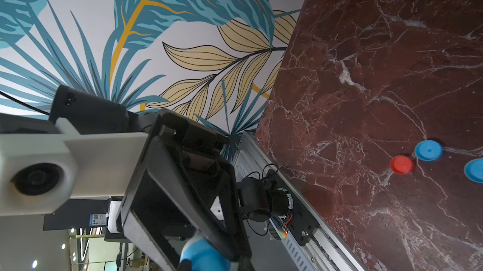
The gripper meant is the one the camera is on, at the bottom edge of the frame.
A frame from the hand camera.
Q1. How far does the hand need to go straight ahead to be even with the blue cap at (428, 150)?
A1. 7.5 inches

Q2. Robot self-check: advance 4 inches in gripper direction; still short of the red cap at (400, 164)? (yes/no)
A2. yes

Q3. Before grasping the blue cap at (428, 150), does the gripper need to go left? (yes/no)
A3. no

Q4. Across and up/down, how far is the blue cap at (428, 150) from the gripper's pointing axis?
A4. 11.6 inches to the right; 1.3 inches down

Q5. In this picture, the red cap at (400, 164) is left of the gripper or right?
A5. right

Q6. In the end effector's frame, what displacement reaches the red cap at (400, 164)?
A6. 11.1 inches to the right; 2.4 inches down; 8.1 inches forward

